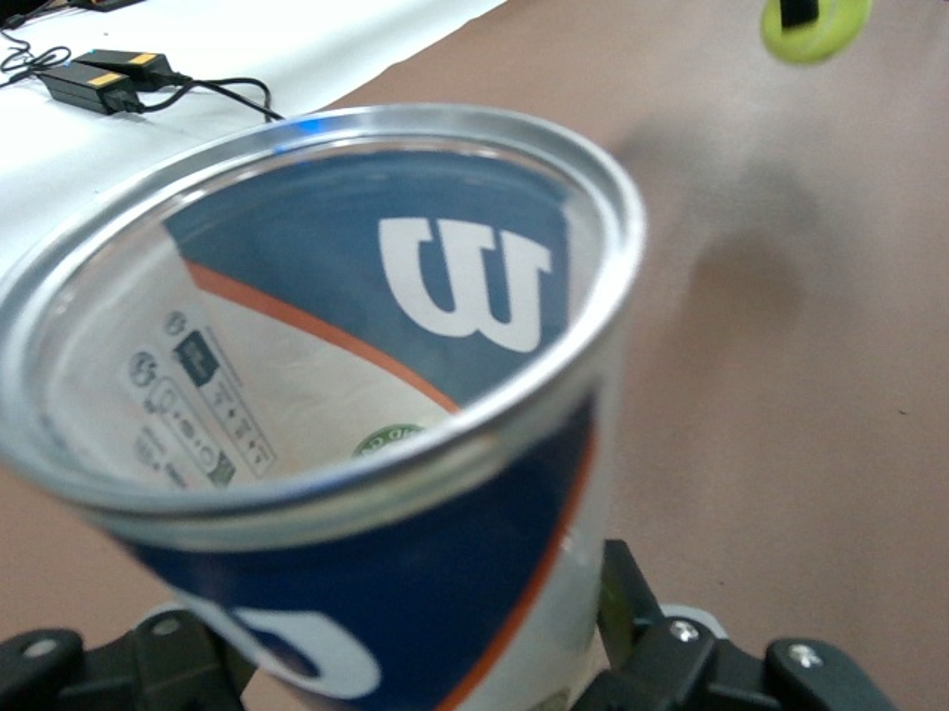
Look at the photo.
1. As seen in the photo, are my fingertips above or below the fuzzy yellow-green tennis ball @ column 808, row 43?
below
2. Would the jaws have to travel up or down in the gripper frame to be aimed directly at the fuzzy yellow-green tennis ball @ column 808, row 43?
up
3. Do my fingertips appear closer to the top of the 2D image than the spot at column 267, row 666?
yes
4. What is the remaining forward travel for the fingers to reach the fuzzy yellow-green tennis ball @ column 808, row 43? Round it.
~24 cm
